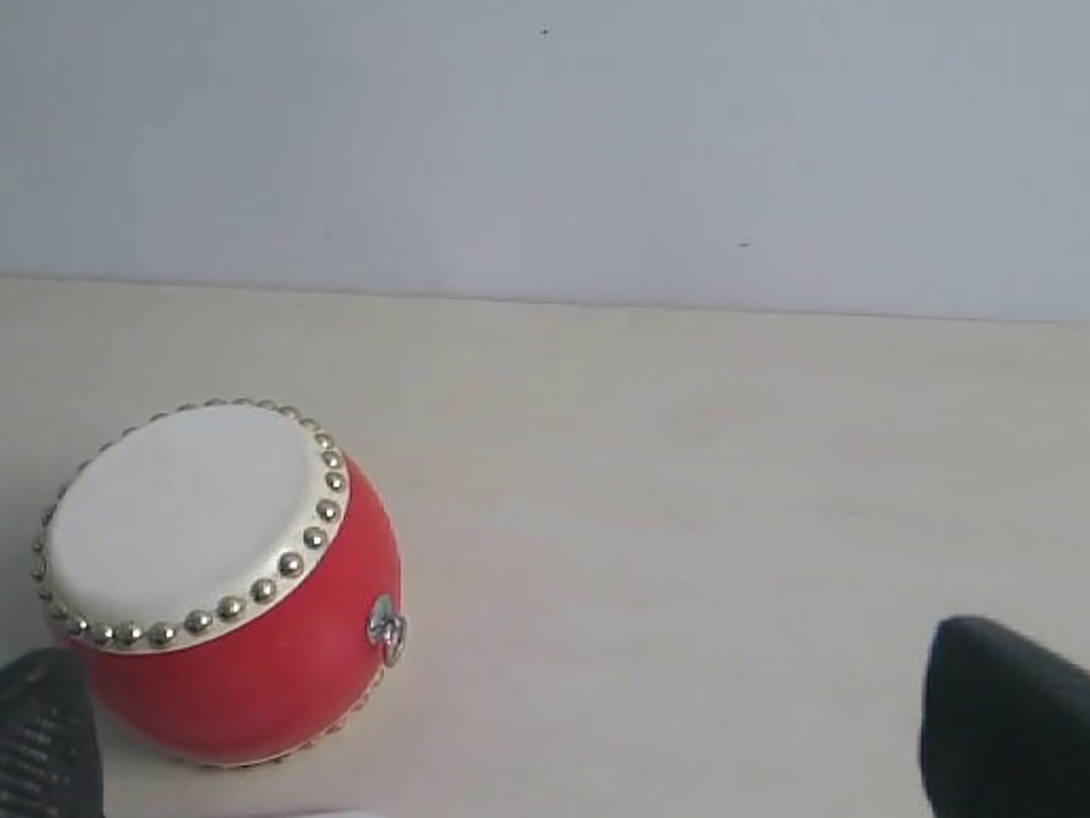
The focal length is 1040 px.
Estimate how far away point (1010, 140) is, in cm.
48.6
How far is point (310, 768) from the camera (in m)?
0.429
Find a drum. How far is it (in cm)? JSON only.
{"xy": [220, 566], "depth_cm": 37.4}
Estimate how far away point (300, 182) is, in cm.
62.1
